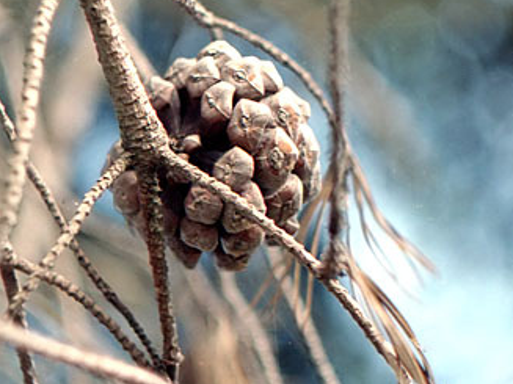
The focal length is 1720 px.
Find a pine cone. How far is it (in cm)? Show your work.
Pixel: (229, 151)
Edges: (196, 264), (247, 57)
Span in pixels = √((247 - 196)² + (264 - 57)²) = 213 px
Actual span ≈ 5.3 cm
Depth = focal length · actual span / span in pixels = 1720 · 5.3 / 213 = 42.8 cm
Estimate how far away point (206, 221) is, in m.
0.41
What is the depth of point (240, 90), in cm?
43.1
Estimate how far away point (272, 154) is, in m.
0.42
